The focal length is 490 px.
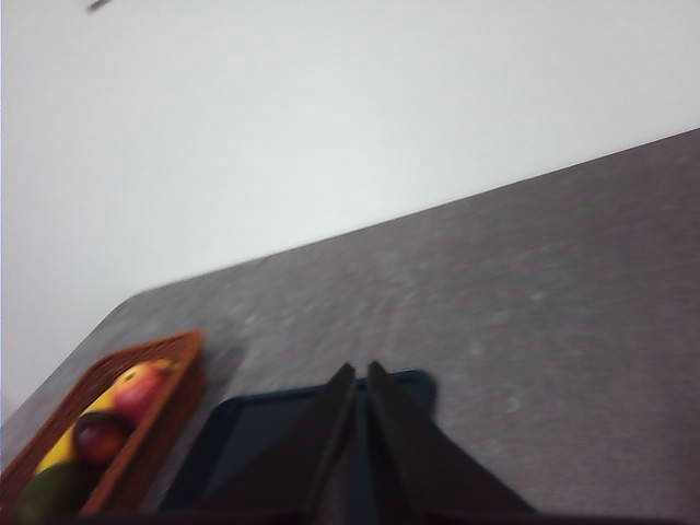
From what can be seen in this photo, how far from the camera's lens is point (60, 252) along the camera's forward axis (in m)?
1.025

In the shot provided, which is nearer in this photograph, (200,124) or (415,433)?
(415,433)

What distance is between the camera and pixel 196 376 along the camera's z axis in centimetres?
60.0

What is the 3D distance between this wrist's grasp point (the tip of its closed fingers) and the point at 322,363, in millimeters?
453

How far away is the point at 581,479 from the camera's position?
337 mm

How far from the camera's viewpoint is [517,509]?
6.7cm

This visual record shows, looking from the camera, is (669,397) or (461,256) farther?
(461,256)

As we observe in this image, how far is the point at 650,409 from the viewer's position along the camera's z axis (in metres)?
0.356

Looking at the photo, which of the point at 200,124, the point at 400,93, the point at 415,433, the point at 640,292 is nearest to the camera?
the point at 415,433

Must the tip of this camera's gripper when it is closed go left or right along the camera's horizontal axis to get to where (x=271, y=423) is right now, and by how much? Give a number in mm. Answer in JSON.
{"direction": "left", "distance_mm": 91}

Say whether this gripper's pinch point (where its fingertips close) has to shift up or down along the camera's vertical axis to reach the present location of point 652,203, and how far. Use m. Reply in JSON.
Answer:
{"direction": "up", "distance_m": 0.093}

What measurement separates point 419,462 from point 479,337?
43.3cm

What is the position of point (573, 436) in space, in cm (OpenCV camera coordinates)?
(15.8, 12.9, 36.4)

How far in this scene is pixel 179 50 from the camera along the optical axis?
752 millimetres

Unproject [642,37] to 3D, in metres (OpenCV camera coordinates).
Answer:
(0.344, -0.271, 0.599)

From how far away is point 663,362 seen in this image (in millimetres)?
383

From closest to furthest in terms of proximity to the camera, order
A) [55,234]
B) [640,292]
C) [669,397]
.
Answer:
[669,397]
[640,292]
[55,234]

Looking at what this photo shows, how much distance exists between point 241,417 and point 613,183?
20.77 inches

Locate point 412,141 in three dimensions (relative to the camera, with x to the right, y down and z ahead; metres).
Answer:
(0.081, -0.179, 0.738)

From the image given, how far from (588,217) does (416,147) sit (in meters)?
0.271

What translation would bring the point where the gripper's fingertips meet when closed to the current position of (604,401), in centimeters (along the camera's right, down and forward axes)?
(18.5, 7.8, 25.3)

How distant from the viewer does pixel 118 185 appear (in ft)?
2.968

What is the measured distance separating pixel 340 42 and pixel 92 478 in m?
0.621

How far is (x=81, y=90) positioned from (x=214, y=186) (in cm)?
26.3

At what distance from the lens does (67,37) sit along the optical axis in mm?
782

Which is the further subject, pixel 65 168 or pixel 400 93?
pixel 65 168

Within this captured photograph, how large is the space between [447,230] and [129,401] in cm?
45.6
